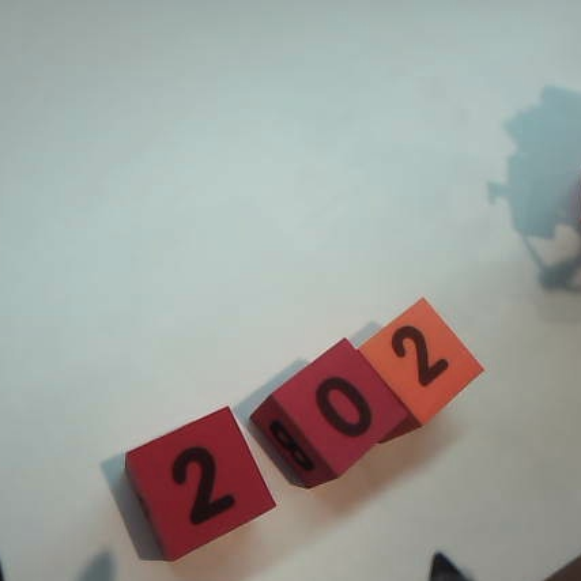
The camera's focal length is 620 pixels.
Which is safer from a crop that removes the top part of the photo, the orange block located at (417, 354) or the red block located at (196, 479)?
The red block.

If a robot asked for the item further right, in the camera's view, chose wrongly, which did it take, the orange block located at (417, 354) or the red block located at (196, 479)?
The red block.

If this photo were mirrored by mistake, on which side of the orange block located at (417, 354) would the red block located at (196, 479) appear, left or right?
Right.

